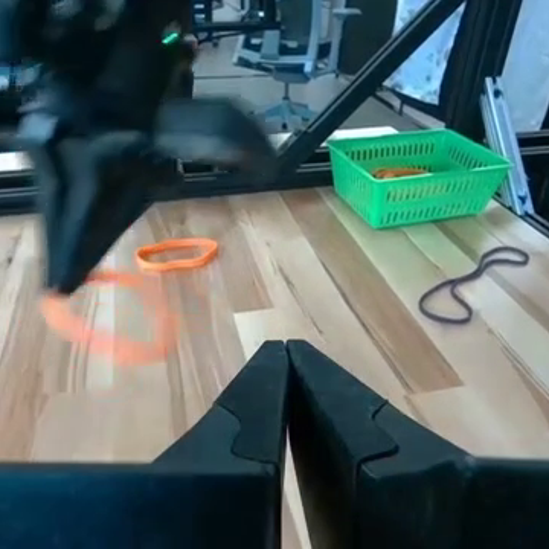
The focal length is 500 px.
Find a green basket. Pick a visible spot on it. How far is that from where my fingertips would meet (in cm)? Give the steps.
Where the fingertips would meet: at (289, 365), depth ≈ 11.0 cm
Green basket: at (446, 192), depth ≈ 47.0 cm
Forward = object depth − fingertip depth = 47.0 − 11.0 = 36.0 cm
Right of the fingertips ≈ 18.3 cm
Down from the fingertips ≈ -10.1 cm
Total distance = √(forward² + right² + down²) = √(36.0² + 18.3² + (-10.1)²) = 41.6 cm
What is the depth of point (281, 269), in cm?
42.4
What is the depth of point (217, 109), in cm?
19.2
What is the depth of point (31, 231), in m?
0.477
